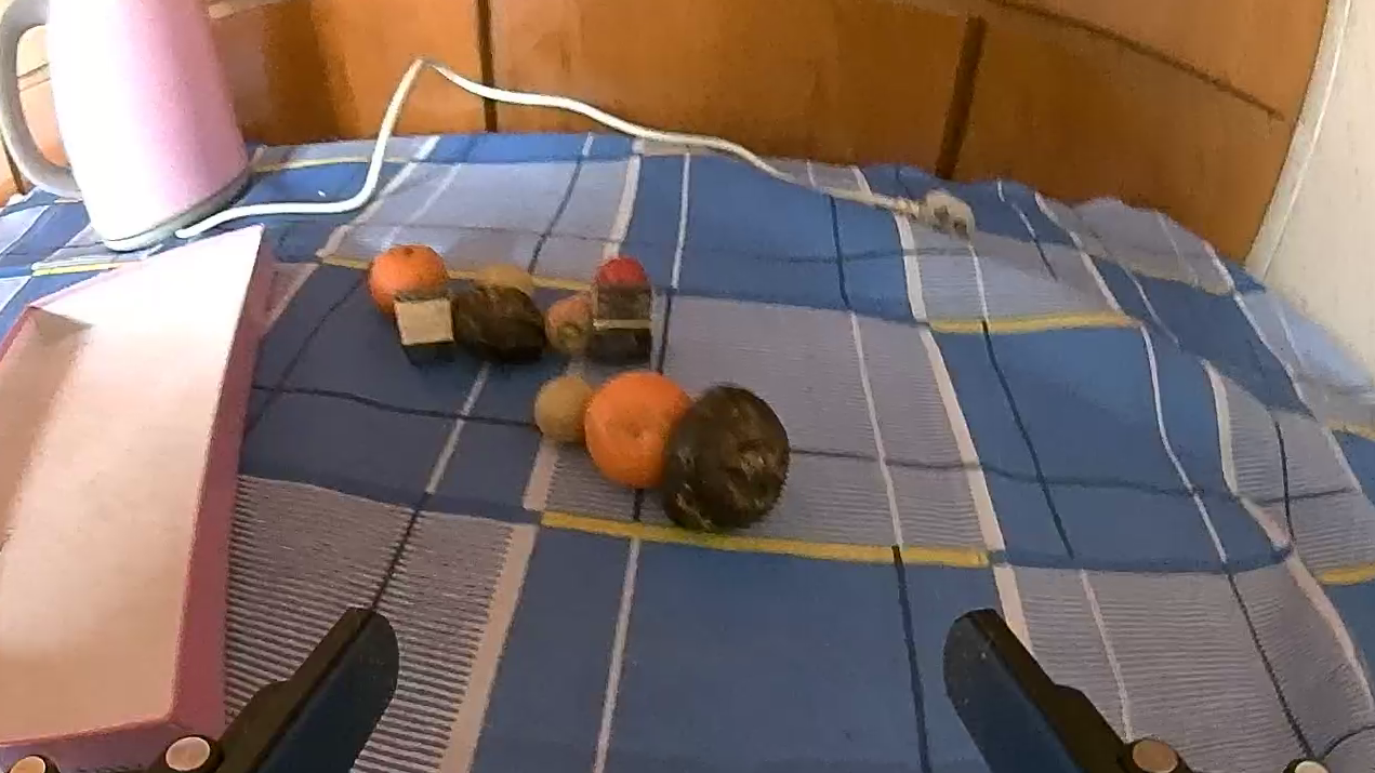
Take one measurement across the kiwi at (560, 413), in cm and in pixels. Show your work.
Real size ≈ 2.7 cm
Opposite edges: (554, 444), (568, 374)
Size in the image = sqrt((568 - 554)^2 + (444 - 374)^2) = 71 px
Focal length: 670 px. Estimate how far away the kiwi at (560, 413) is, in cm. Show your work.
Distance from the camera = focal length * real size / size in the image = 670 * 2.7 / 71 = 25.5 cm
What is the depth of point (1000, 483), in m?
0.253
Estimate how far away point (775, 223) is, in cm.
38.9
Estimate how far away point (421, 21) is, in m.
0.456
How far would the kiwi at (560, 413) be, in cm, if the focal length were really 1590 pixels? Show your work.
Distance from the camera = focal length * real size / size in the image = 1590 * 2.7 / 71 = 60.5 cm
